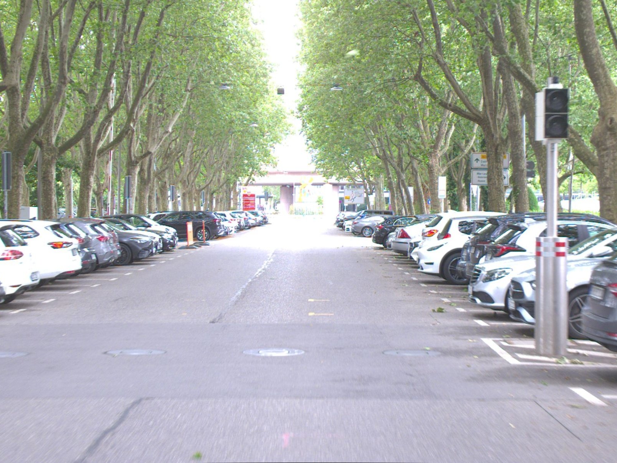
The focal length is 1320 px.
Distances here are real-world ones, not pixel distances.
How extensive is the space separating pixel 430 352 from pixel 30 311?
8248 mm

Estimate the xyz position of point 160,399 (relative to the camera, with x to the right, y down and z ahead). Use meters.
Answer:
(-1.21, 1.36, 10.79)

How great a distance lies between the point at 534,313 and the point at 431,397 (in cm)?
593

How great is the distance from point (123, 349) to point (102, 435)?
20.0 ft

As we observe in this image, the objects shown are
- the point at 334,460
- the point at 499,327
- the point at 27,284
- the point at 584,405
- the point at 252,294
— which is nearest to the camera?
the point at 334,460

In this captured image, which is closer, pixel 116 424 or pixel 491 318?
pixel 116 424

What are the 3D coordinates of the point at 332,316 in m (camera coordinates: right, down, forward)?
(0.35, 1.26, 19.77)

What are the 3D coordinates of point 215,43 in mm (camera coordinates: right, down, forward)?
(-4541, -9143, 64768)

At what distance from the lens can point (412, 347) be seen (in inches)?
600

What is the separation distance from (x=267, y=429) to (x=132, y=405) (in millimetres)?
1633

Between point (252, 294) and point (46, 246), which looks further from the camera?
point (46, 246)

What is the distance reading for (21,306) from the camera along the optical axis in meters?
21.6

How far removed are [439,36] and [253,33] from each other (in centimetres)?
1222

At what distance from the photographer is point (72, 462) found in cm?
797

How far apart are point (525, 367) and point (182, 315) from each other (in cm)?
773

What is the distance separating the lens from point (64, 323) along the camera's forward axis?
18474mm

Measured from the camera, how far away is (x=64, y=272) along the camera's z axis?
26621 mm

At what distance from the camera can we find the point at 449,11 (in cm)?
6341

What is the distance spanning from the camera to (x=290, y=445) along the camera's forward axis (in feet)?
28.5

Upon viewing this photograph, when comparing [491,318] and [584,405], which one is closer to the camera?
[584,405]

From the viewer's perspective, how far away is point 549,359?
14250 millimetres

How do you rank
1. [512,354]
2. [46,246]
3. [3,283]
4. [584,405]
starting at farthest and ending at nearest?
[46,246] → [3,283] → [512,354] → [584,405]

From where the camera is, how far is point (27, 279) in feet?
70.5
